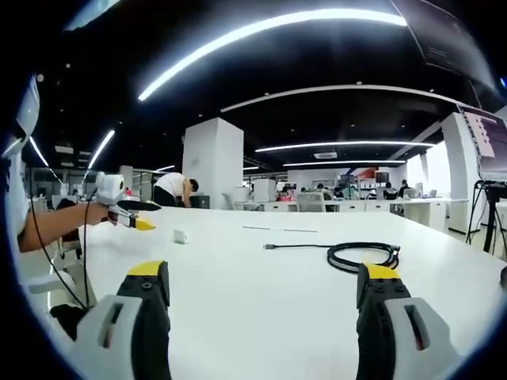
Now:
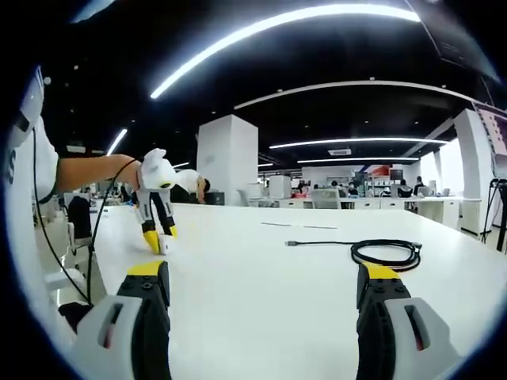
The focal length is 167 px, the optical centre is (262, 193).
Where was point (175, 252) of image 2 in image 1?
[164, 256]
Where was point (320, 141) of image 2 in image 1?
[306, 144]
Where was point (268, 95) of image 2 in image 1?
[256, 98]
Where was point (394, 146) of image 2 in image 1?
[381, 150]
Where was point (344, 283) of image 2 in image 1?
[321, 285]
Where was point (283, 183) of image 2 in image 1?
[268, 186]
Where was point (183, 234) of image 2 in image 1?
[170, 238]
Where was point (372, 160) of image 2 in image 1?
[359, 163]
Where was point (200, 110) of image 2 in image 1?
[188, 112]
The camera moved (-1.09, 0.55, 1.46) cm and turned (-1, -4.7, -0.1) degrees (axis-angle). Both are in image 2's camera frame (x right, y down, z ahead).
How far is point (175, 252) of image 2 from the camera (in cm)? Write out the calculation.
Match in image 1: (164, 256)
Lens distortion: too large to triangulate
Depth ≈ 30.9 cm
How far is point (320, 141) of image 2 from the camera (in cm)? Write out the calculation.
Match in image 1: (306, 144)
Lens distortion: small
Without the rotation = (306, 144) rotated by (1, 4.7, 0.1) degrees = (321, 140)
Disparity in x = 321 − 320 = 1 px, too small to triangulate
Depth ≈ 483.8 cm
